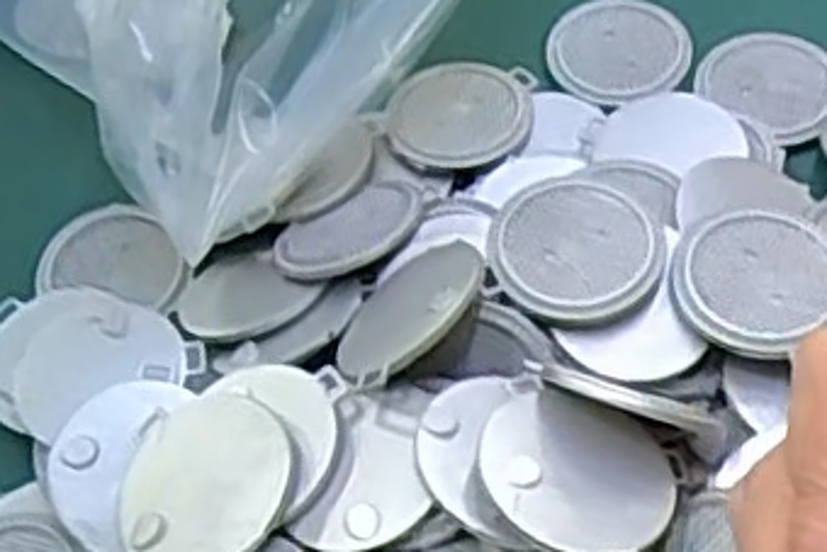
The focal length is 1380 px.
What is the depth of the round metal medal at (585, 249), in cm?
32.3
